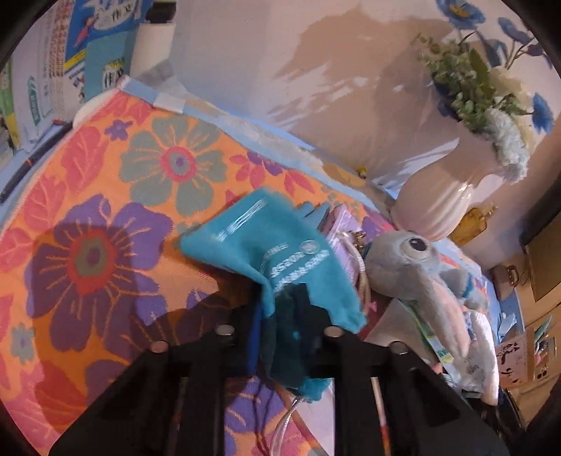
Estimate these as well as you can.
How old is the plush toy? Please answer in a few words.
The photo cannot show that.
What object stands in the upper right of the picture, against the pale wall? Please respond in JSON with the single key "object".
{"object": "vase of flowers"}
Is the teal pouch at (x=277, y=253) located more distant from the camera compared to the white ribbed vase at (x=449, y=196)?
No.
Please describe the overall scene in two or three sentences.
A surface covered with an orange, floral-patterned cloth stands against a pale wall, with the dark jaws of a gripper reaching in from the bottom. A teal piece of fabric lies near the centre, beside a grey plush toy and a cluster of assorted items. A pale vase of blue and white flowers stands behind them, and what appear to be books are at the upper left.
